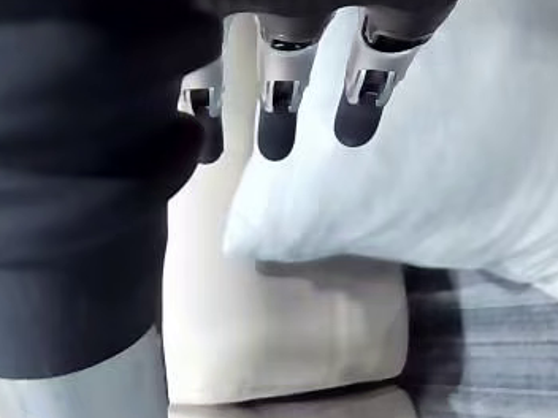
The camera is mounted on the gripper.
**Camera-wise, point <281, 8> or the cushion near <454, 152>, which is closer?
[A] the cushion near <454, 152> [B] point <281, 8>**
B

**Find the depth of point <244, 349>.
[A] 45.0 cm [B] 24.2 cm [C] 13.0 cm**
A

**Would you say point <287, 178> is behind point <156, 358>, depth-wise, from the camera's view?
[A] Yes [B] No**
A

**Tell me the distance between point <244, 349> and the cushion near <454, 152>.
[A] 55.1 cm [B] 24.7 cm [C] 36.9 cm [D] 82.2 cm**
B

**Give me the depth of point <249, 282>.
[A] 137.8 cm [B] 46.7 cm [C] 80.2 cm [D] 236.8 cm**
B

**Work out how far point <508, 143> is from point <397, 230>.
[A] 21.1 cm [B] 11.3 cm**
B

